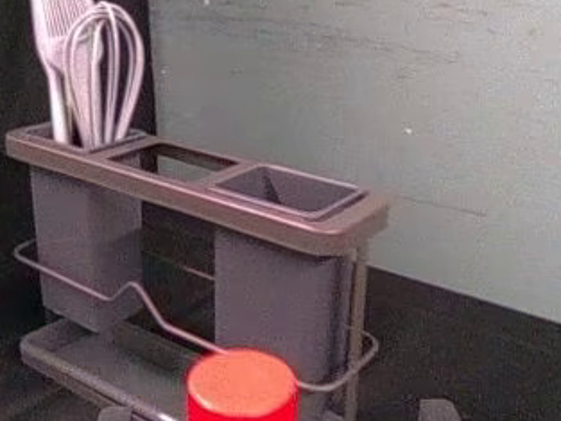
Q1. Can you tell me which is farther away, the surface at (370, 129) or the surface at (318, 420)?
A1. The surface at (370, 129).

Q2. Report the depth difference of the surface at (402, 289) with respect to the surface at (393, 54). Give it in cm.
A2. About -28 cm.

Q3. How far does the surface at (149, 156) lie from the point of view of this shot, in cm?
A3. About 41 cm.

